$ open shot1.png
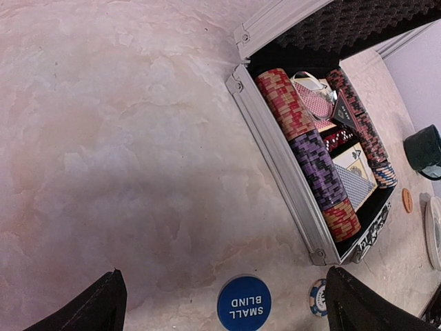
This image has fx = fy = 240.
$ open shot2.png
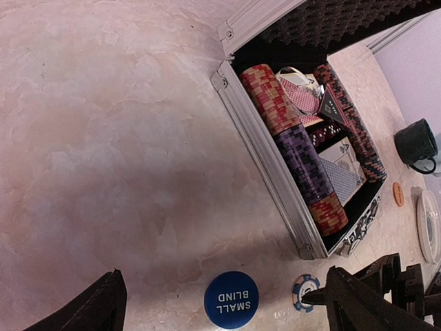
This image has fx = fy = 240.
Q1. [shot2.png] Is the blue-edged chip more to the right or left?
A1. right

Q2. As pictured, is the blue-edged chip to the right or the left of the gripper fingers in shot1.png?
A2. right

